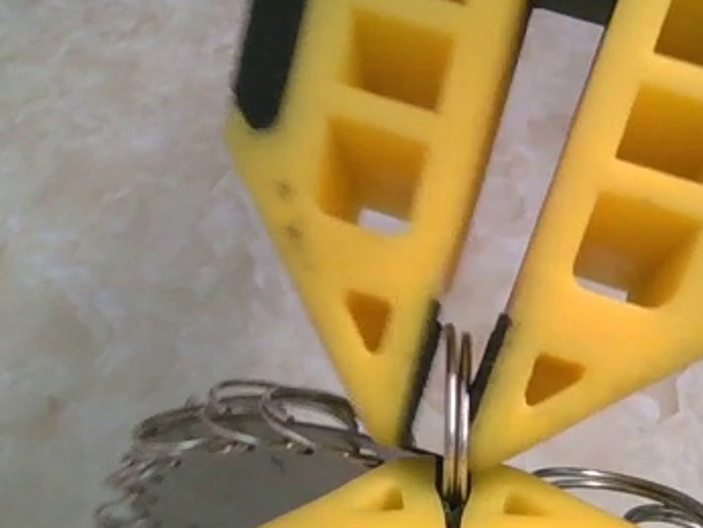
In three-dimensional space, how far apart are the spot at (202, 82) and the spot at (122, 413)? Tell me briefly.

Close to 26.3 centimetres.

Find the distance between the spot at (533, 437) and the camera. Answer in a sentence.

Its depth is about 8.1 centimetres.

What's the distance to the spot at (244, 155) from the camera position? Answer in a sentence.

It's 8.3 centimetres away.

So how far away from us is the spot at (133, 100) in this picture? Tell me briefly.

56.2 centimetres or so.

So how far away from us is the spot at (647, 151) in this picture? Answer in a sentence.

It's roughly 8.2 centimetres from the lens.

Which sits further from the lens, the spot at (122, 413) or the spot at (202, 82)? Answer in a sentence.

The spot at (202, 82) is the more distant one.

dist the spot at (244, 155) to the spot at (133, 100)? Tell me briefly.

About 50.9 centimetres.

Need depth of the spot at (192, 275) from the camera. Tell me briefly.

Approximately 44.6 centimetres.

